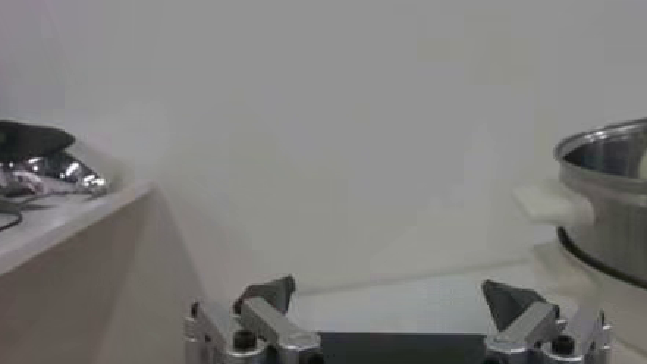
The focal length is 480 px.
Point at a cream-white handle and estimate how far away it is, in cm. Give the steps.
Position in the image: (553, 206)
Edges: (520, 204), (590, 204)
Size in pixels = 590 - 520 = 70 px
True size ≈ 5.2 cm
Depth = focal length * true size / size in pixels = 480 * 5.2 / 70 = 35.7 cm
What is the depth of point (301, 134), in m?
0.685
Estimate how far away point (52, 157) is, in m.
0.615
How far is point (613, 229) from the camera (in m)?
0.338
